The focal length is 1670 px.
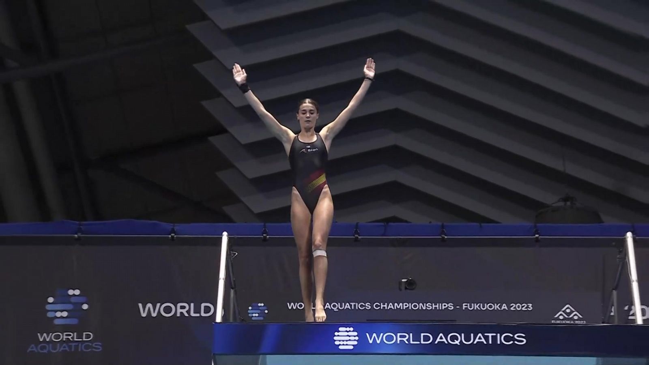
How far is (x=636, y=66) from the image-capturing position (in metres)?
23.6

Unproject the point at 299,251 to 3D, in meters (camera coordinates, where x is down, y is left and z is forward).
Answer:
(0.59, 0.21, 14.25)

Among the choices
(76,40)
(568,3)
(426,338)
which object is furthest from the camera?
(76,40)

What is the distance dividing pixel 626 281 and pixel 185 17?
17302mm

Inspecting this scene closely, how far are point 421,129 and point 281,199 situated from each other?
2.54 m

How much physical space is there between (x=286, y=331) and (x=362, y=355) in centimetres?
76

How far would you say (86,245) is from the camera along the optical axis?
1748cm

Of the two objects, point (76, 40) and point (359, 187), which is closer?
point (359, 187)

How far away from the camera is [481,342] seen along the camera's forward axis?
1273 centimetres

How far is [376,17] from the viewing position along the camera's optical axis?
24797 millimetres

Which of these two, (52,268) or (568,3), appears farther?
(568,3)

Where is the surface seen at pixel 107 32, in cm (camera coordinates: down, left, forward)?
(-298, 431, 3316)

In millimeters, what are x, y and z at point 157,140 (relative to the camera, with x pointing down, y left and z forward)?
(-960, 3817, 38156)

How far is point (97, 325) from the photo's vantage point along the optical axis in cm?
1692

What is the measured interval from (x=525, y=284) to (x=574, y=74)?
773cm

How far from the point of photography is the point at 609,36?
23859mm

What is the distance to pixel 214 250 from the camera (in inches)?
697

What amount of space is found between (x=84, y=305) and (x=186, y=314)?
3.43 feet

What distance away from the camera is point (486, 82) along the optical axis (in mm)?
25297

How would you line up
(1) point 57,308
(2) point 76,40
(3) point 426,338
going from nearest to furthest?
(3) point 426,338
(1) point 57,308
(2) point 76,40

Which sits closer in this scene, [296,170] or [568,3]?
[296,170]

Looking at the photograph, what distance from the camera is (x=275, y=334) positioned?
1258cm

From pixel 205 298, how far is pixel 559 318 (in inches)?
145
